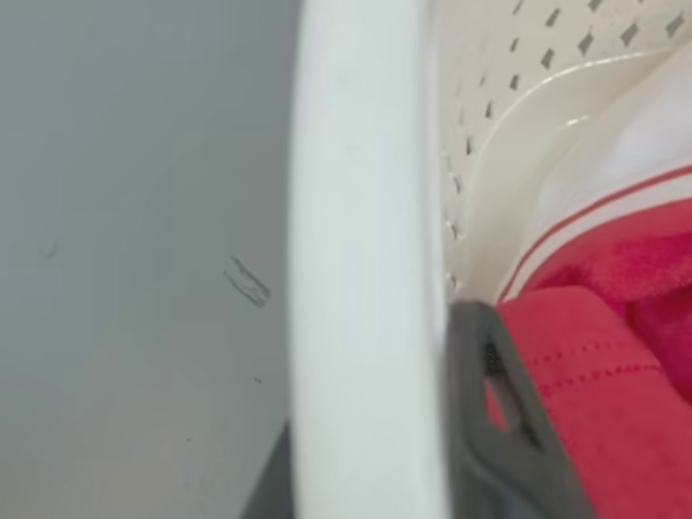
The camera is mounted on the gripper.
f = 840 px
(1) What's the as-the-crow-flies distance from the point at (612,384) to the point at (605,263)? (Unit: mm) Leave out the unit.
Solution: 23
(2) Which object lies further away from the lens, the point at (651,448) or the point at (691,161)?
Solution: point at (691,161)
(3) What's the straight distance from the point at (668,147) over to the point at (607,374)? (Unit: mm) Leave out the unit.
Solution: 47
(4) Where along the depth axis is the point at (612,384), counting from the camera? (Unit: mm) Leave out the unit.
Solution: 135
